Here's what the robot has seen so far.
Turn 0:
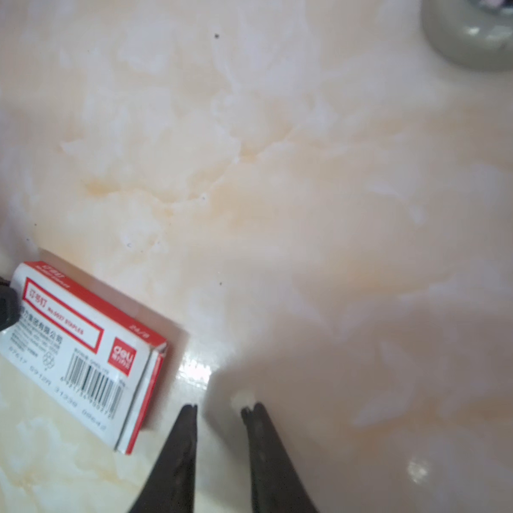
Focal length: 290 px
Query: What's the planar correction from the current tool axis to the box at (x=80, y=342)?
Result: left 5.1 centimetres, up 1.4 centimetres
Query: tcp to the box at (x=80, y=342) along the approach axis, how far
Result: 2.0 centimetres
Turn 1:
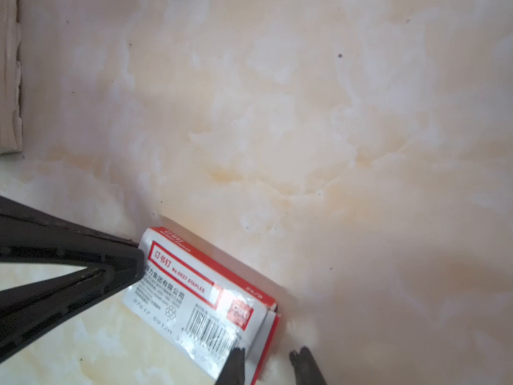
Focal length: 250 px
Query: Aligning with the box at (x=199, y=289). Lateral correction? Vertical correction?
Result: left 2.9 centimetres, up 1.1 centimetres
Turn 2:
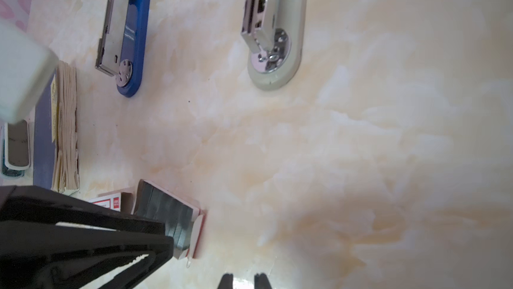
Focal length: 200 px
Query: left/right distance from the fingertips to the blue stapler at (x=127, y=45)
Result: left 12.2 centimetres
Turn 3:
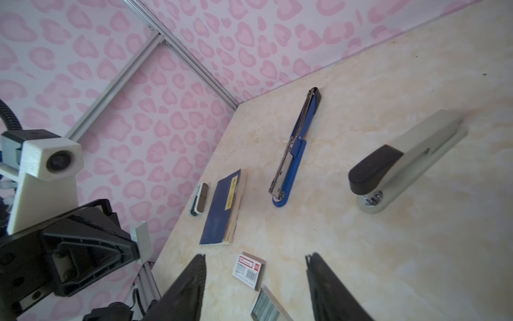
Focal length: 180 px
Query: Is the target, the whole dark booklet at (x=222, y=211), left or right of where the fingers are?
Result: left
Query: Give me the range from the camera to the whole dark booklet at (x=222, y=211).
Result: 47.7 centimetres
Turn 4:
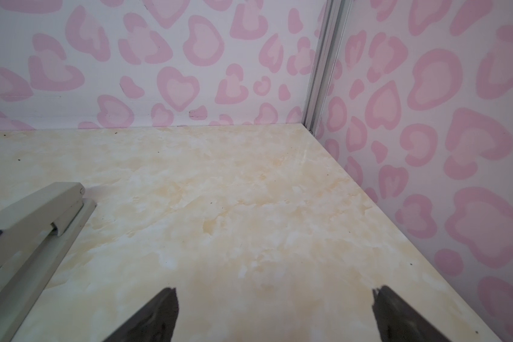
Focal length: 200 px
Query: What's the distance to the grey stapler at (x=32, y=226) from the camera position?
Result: 16.5 centimetres
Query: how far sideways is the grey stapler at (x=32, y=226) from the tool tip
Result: left 19.4 centimetres
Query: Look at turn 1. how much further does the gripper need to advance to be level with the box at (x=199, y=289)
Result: 2.5 centimetres
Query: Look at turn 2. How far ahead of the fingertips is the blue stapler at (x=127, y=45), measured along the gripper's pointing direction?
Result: 19.1 centimetres
